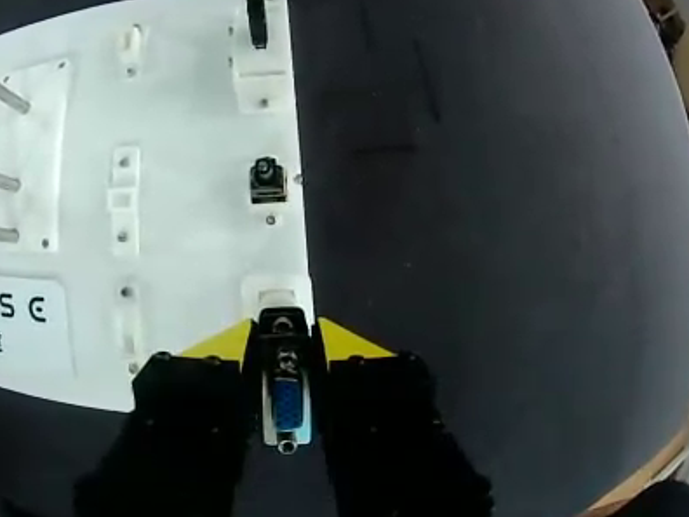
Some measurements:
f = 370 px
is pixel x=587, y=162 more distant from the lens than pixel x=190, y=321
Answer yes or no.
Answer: Yes
